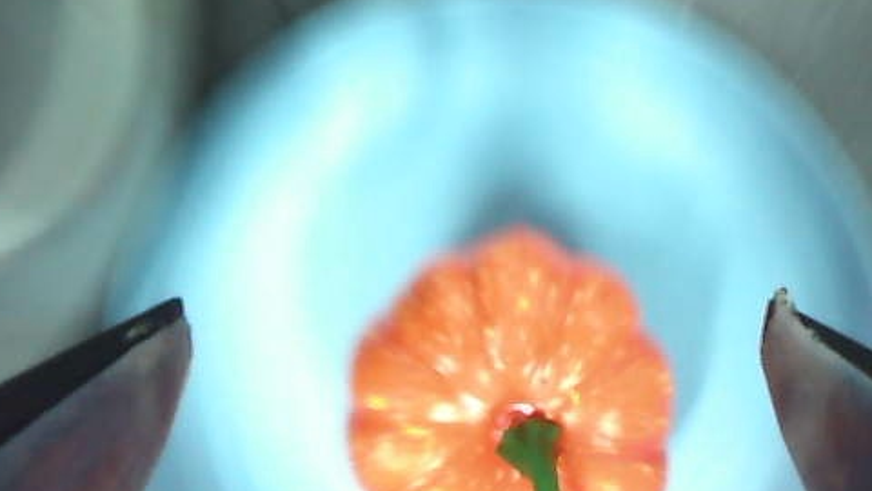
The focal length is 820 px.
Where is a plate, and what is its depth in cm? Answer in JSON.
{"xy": [738, 202], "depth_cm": 22.9}
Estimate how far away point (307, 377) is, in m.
0.230
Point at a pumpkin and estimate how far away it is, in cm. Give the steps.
Position in the image: (515, 393)
Edges: (351, 383), (672, 412)
Span in the image = √((672 - 351)² + (412 - 383)²) = 322 px
True span ≈ 7.0 cm
Depth = focal length × true span / span in the image = 820 × 7.0 / 322 = 17.8 cm
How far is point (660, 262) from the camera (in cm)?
23.1
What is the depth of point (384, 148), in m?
0.235
